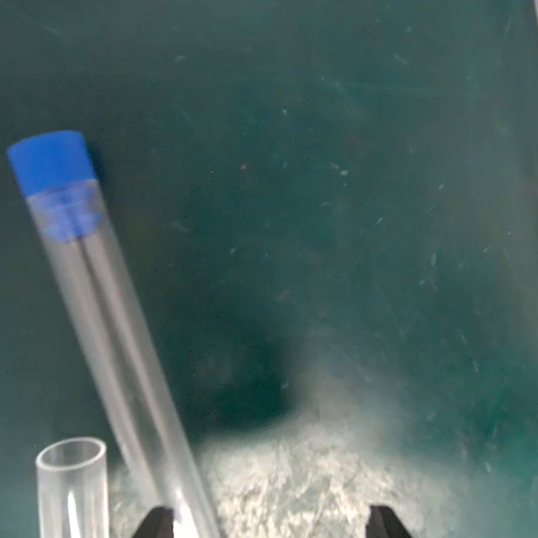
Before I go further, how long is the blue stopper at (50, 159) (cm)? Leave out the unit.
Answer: 1.7
